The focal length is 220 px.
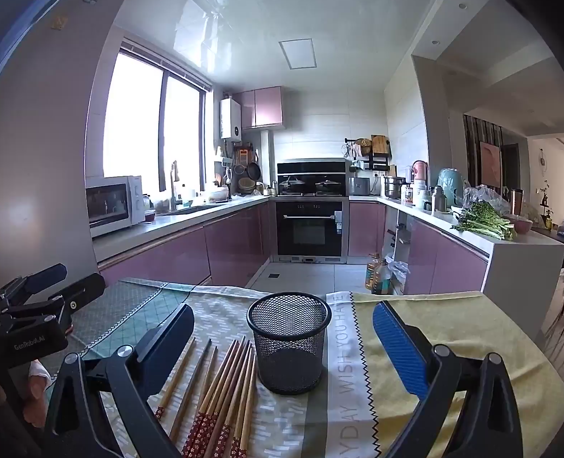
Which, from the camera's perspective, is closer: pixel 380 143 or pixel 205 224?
pixel 205 224

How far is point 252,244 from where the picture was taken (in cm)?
210.9

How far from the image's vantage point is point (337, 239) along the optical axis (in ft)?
8.162

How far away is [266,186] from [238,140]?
0.739m

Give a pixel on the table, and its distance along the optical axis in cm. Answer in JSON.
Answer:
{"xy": [461, 337], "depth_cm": 23.4}

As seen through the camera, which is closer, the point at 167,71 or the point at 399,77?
the point at 167,71

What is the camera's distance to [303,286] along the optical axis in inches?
80.37

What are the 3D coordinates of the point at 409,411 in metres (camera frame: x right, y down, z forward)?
(0.139, 0.193, 0.145)

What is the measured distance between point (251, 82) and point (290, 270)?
237.2cm

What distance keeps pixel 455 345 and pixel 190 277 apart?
3.749ft

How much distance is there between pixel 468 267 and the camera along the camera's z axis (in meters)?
0.591

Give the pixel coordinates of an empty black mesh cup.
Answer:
(290, 340)

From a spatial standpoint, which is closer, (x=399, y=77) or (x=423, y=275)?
(x=423, y=275)

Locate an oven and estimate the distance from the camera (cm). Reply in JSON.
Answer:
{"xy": [310, 229], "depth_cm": 253.6}

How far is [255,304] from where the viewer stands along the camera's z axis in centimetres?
24.4

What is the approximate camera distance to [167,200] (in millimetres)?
1532

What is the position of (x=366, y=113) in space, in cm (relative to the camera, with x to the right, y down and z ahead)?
(114.4, -160.4, 258.6)

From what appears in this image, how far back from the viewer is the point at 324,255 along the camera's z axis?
100.95 inches

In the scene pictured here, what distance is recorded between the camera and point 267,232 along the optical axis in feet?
8.541

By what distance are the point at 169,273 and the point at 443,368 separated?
105.1 cm
